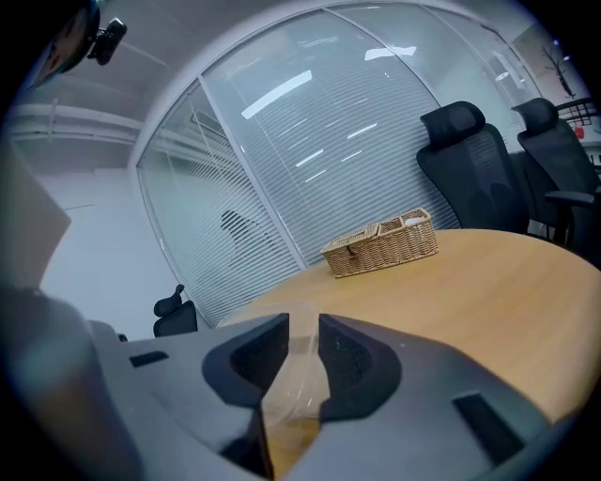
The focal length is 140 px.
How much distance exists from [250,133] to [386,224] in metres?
0.810

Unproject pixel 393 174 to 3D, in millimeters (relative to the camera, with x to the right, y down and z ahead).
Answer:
(436, -324, 570)

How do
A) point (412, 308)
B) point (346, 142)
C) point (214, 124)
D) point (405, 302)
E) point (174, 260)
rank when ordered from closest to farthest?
point (412, 308) → point (405, 302) → point (346, 142) → point (214, 124) → point (174, 260)

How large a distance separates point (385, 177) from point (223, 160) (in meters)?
0.886

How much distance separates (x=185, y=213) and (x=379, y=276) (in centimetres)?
120.6

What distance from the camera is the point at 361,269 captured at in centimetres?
39.1

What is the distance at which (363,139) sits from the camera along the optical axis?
0.558 metres

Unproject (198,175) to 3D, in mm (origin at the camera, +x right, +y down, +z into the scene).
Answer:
(-682, -441, 763)

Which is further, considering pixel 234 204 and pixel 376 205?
pixel 234 204

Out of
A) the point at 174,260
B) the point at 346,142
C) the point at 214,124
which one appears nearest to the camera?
the point at 346,142

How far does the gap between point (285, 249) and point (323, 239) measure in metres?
0.210

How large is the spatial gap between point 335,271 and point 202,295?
3.753ft

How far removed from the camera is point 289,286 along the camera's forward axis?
0.616 meters

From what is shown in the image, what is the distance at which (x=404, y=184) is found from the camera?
570 mm

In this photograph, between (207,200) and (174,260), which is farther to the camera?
(174,260)

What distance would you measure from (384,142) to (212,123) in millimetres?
1011

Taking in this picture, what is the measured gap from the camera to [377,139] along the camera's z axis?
1.784 feet

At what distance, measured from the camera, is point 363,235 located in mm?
379

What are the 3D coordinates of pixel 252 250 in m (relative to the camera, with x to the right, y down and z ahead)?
(-0.290, 0.047, 0.796)

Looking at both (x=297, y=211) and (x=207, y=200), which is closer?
(x=297, y=211)

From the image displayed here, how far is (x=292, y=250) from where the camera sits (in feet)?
2.399

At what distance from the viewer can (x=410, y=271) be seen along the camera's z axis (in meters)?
0.276

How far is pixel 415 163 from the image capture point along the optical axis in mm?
532
